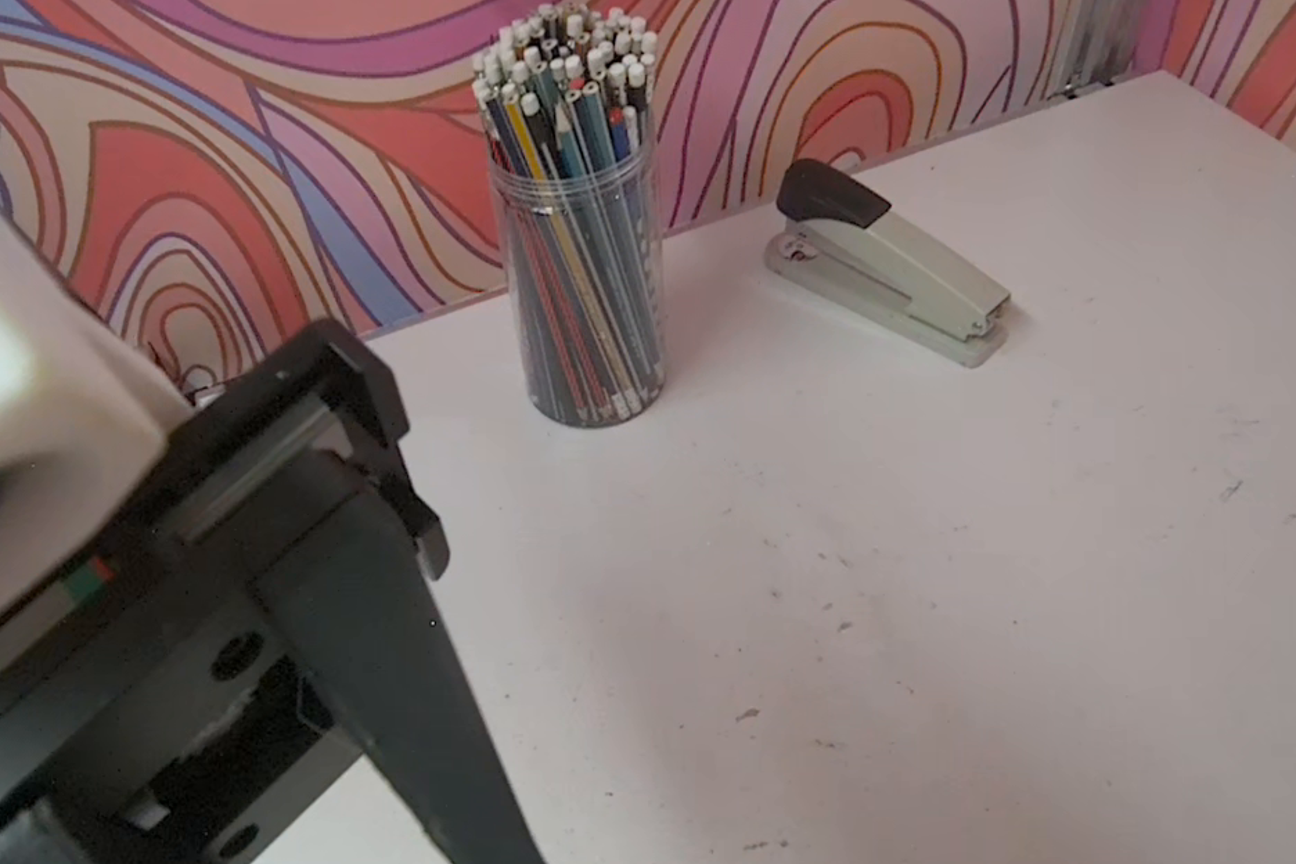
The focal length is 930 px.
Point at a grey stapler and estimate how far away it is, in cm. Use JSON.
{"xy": [843, 248], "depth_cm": 54.4}
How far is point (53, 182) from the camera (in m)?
0.578
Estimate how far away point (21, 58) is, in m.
0.530
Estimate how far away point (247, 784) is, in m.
0.158
